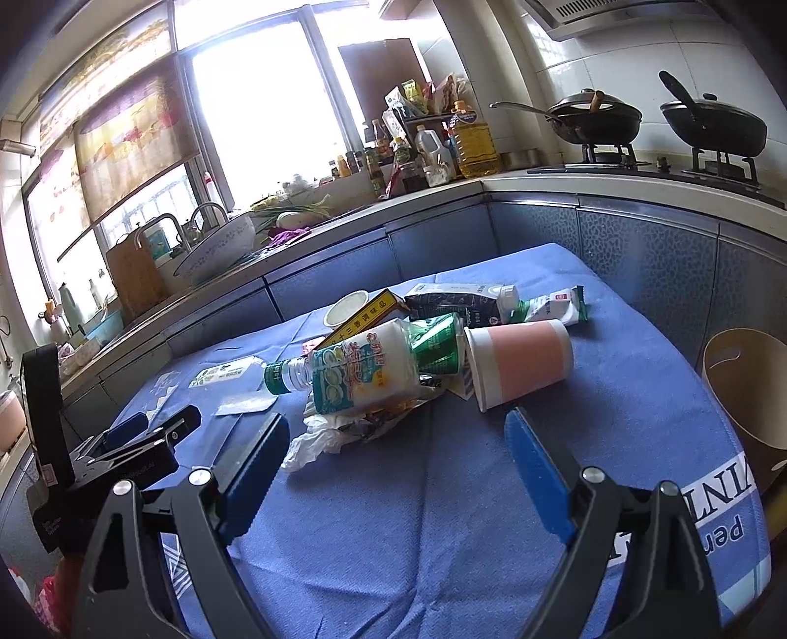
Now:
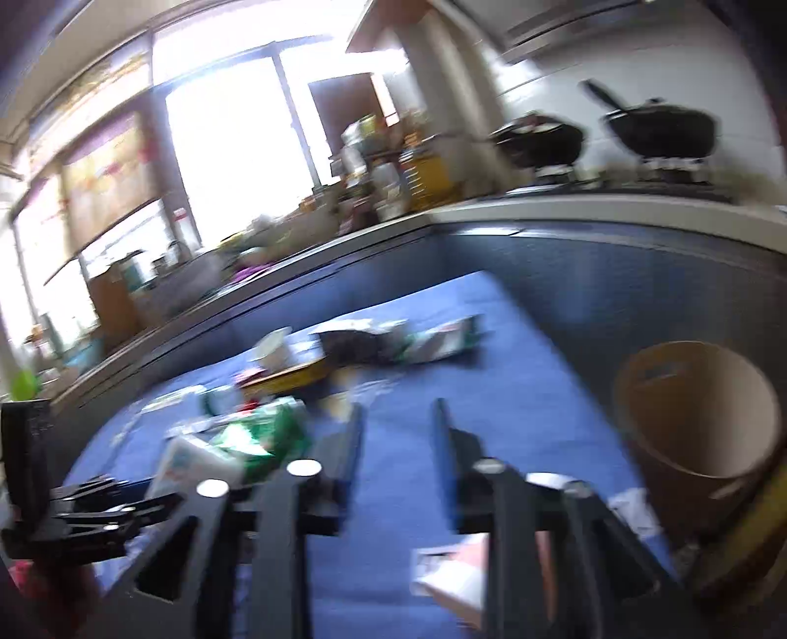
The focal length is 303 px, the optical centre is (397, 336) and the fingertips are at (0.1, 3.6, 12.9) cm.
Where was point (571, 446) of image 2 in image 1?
[691, 415]
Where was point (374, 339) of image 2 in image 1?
[489, 304]
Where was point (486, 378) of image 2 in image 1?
[607, 350]
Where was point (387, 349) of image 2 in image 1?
[501, 316]
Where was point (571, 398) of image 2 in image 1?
[684, 373]
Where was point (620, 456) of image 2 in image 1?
[725, 426]
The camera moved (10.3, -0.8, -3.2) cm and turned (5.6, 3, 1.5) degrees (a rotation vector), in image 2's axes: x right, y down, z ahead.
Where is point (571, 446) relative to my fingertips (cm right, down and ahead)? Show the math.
In image 1: (691, 415)
Lens distortion: too large to triangulate
Depth by eye ≈ 18.4 cm
Right of the camera ≈ 12.8 cm
Down from the camera ≈ 8.0 cm
Offset = (right, down, depth) − fingertips = (12.8, 8.0, 18.4) − (0.1, 3.6, 12.9) = (12.7, 4.4, 5.5) cm
Would closing now pinch that exact spot? no
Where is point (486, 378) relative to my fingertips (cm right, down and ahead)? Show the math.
In image 1: (607, 350)
Lens distortion: too large to triangulate
Depth by eye ≈ 27.9 cm
Right of the camera ≈ 8.6 cm
Down from the camera ≈ 4.0 cm
Offset = (right, down, depth) − fingertips = (8.6, 4.0, 27.9) − (0.1, 3.6, 12.9) = (8.5, 0.4, 15.0) cm
Would closing now pinch that exact spot? no
